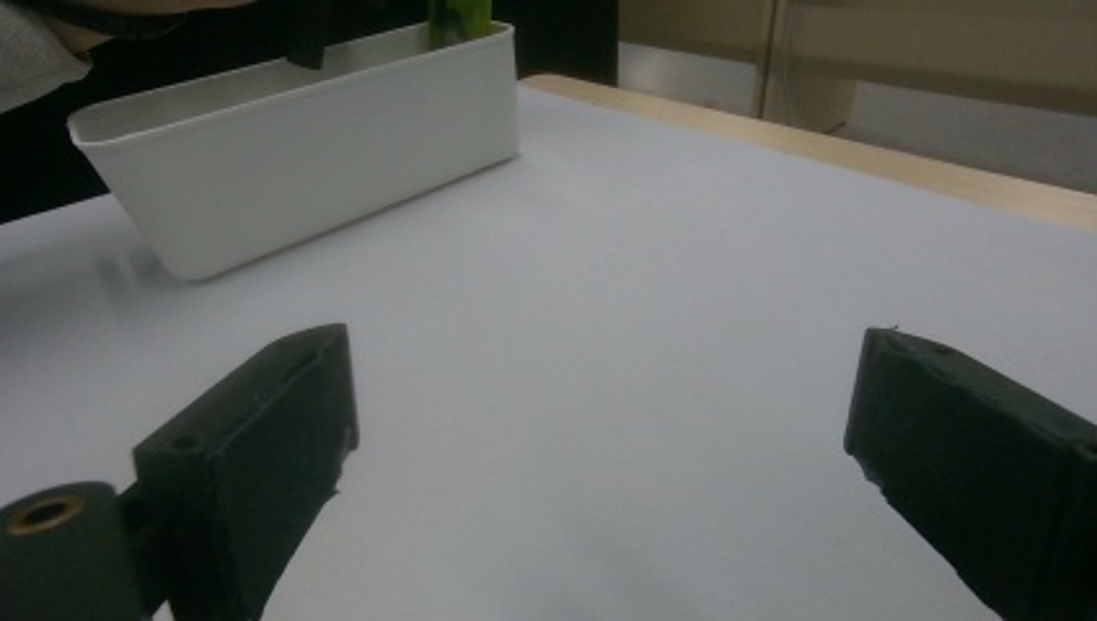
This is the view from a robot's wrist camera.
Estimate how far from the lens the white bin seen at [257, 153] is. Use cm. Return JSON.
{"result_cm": 32.9}

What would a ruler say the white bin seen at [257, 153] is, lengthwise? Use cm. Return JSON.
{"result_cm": 25.6}

